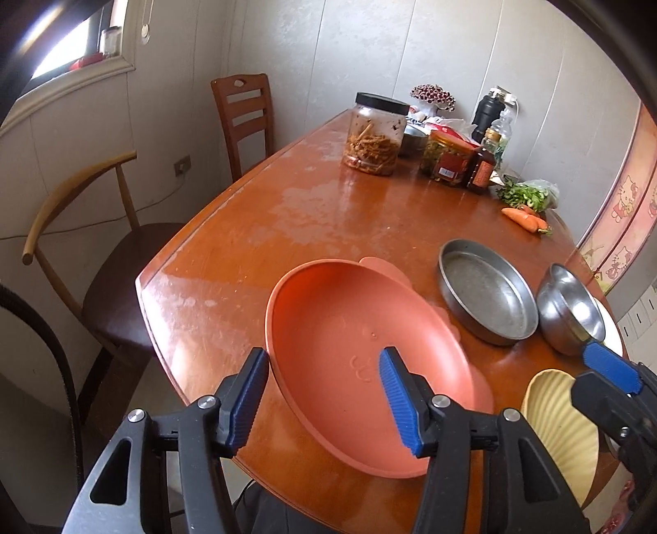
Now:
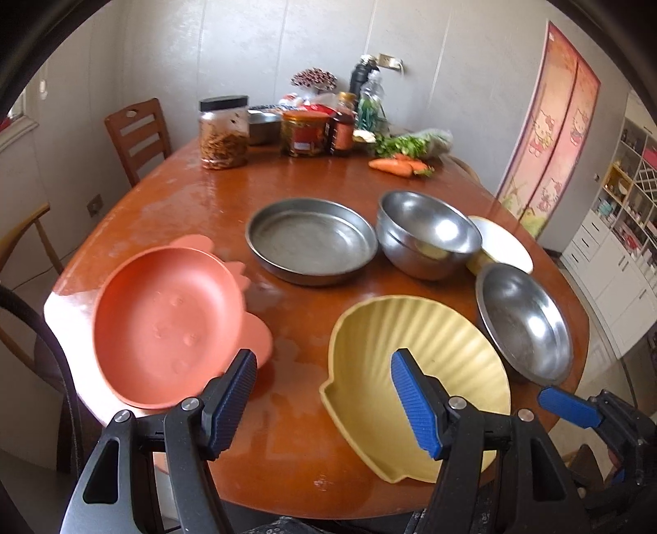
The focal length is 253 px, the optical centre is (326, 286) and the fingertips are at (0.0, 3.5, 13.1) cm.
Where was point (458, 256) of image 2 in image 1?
[591, 341]
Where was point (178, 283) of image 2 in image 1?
[370, 311]
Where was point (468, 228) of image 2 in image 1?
[597, 315]
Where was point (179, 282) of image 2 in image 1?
[372, 310]
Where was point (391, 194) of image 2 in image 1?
[554, 266]
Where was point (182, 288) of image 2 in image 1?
[376, 319]
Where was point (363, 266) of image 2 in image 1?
[529, 333]
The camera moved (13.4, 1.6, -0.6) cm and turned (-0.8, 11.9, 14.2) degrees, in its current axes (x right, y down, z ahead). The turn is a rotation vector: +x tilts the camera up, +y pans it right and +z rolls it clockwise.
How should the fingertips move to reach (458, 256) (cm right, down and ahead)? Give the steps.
In image 1: (591, 341)
Lens distortion: too large to triangulate
Estimated depth: about 20.5 cm
Right of the camera: about 12.0 cm
Down from the camera: about -2.7 cm
Offset = (right, down, depth) - fingertips = (12.0, -2.7, 20.5) - (0.0, 3.5, 13.1) = (12.0, -6.2, 7.4) cm
Is that point where the fingertips would close? no
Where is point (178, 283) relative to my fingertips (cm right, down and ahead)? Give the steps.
In image 1: (370, 311)
Lens distortion: too large to triangulate
Estimated depth: about 20.5 cm
Right of the camera: about -13.7 cm
Down from the camera: about -0.3 cm
Offset = (right, down, depth) - fingertips = (-13.7, -0.3, 20.5) - (0.0, 3.5, 13.1) = (-13.7, -3.8, 7.4) cm
Is that point where the fingertips would close? no
